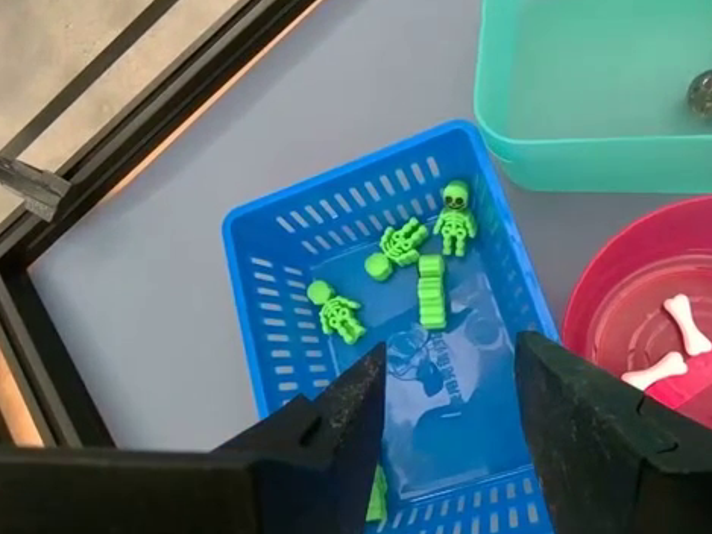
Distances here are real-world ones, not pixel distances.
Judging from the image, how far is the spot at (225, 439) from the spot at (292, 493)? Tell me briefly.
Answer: Estimated: 23 cm.
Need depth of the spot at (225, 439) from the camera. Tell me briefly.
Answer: 25 cm or so.
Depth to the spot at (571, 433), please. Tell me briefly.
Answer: Somewhere near 8 cm.
